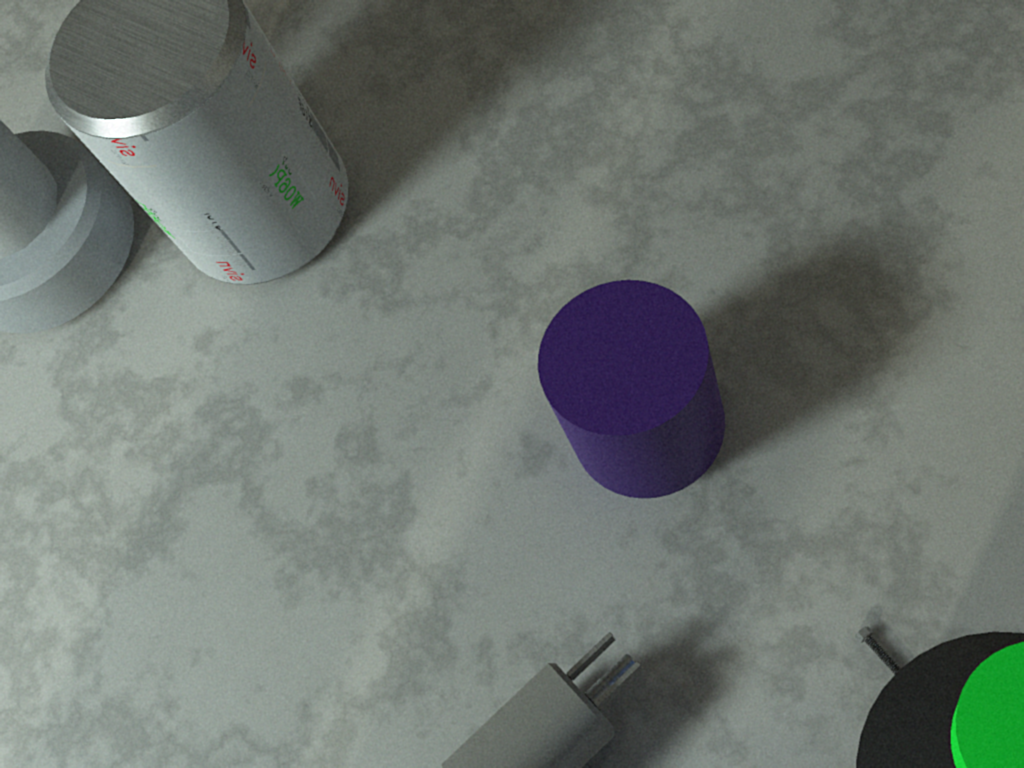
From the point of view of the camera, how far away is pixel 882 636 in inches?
16.37

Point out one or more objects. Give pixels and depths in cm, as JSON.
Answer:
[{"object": "plug", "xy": [549, 719], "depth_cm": 39.2}, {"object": "bolt", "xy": [876, 648], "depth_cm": 41.2}]

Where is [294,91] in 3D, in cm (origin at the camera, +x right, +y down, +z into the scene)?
(-8.0, -10.7, 48.5)

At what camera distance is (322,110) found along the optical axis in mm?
558

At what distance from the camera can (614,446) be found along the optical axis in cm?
41.1

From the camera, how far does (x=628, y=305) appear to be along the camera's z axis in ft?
1.38

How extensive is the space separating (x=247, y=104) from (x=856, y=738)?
286mm

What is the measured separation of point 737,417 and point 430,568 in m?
0.12

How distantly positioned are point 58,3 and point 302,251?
0.21 m

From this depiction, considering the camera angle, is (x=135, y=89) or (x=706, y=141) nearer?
(x=135, y=89)

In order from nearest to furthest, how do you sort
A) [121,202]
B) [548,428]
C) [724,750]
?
[724,750] < [548,428] < [121,202]

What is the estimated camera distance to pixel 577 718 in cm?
39.1

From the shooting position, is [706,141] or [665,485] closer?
[665,485]

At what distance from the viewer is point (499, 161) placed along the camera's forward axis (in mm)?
526

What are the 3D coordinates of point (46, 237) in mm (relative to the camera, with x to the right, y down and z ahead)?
(-183, -57, 519)

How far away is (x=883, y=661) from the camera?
41.0 centimetres

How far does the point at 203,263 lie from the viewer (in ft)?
1.70

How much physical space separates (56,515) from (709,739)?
0.26m
